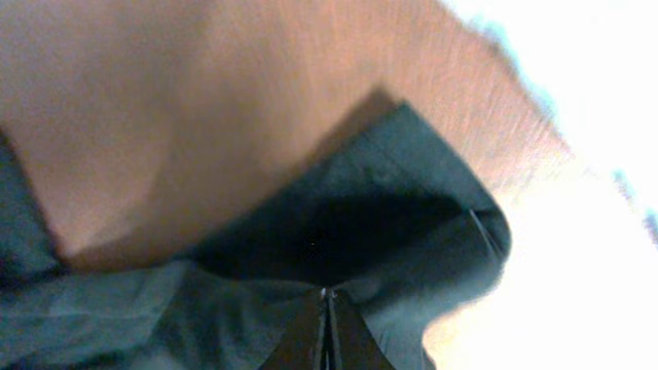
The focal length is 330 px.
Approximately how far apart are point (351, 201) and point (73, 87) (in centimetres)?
19.9

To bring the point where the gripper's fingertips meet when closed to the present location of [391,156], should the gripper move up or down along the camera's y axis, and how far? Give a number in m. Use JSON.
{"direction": "up", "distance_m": 0.049}

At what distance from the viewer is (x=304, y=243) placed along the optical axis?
7.45 inches

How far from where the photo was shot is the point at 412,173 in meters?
0.167

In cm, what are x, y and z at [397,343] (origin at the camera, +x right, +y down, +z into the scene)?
(3.9, 8.7, 18.1)

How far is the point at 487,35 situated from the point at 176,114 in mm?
176

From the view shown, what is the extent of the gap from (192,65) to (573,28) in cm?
19.3

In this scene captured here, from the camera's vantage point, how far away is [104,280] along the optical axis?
22.4 cm

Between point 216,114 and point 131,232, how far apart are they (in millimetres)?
102

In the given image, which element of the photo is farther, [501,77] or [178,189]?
[178,189]

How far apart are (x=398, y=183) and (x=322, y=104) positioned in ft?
0.192

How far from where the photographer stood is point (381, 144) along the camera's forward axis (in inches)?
6.74

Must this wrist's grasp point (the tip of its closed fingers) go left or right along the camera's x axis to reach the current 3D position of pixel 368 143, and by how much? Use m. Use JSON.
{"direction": "right", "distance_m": 0.022}

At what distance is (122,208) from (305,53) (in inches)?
6.19

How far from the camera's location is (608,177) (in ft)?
0.501

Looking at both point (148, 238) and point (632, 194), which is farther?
point (148, 238)

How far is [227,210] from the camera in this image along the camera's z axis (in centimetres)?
20.2

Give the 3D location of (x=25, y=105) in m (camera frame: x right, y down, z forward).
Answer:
(-0.210, -0.055, 0.230)

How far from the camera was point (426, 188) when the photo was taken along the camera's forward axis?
0.167 meters

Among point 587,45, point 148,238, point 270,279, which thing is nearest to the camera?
point 587,45

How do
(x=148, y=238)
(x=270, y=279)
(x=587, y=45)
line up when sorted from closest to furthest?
(x=587, y=45)
(x=270, y=279)
(x=148, y=238)

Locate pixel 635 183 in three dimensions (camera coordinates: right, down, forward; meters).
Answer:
(0.138, 0.000, 0.147)

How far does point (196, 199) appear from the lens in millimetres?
206

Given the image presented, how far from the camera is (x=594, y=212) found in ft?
0.511

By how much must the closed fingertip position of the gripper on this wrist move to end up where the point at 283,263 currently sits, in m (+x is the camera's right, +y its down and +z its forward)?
(-0.025, 0.012, 0.100)

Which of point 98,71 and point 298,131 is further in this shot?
point 98,71

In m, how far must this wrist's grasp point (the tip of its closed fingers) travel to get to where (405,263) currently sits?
0.089
